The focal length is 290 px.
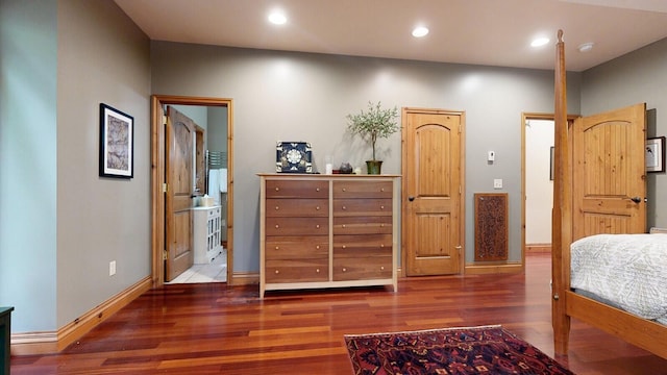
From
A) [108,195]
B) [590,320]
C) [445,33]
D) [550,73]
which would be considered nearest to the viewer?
[590,320]

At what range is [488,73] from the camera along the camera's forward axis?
371 centimetres

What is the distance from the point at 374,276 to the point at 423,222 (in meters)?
1.02

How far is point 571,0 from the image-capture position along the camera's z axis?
8.05 feet

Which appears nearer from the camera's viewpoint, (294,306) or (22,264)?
(22,264)

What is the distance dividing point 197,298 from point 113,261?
799 mm

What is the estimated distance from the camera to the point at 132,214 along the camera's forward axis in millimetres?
2801

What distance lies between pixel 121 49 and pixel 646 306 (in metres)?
4.08

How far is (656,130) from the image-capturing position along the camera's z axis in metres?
3.19

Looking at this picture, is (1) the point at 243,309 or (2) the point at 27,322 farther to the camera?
(1) the point at 243,309

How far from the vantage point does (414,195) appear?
353 cm

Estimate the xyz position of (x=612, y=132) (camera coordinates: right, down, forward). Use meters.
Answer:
(3.31, -0.65, 3.44)

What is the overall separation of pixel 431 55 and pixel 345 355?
3278 mm

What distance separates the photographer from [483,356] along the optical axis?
182cm

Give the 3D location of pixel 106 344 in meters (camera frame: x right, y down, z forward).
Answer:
(-1.56, 1.08, 1.99)

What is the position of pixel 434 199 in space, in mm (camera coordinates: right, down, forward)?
(1238, 147, 3562)

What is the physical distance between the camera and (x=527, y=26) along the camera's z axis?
2.81m

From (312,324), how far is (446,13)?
2.91 meters

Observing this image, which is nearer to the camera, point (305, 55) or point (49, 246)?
point (49, 246)

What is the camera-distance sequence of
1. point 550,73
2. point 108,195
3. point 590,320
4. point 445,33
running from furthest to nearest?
point 550,73, point 445,33, point 108,195, point 590,320

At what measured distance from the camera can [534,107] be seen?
3.78m

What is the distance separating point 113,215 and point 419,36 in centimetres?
335

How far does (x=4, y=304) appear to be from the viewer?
1825 mm
